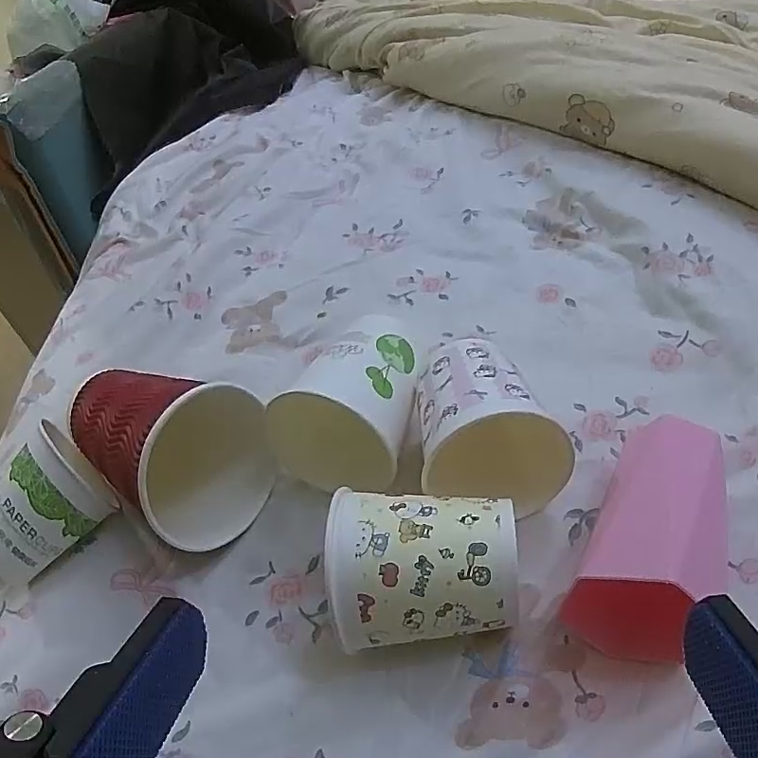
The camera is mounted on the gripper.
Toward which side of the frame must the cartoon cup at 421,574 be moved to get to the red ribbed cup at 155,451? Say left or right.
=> left
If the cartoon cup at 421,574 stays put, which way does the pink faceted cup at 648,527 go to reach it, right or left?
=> left
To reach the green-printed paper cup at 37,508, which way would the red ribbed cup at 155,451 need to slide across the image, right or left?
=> left
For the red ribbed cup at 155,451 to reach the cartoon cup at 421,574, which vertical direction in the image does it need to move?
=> down
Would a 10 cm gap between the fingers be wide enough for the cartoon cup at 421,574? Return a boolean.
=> true
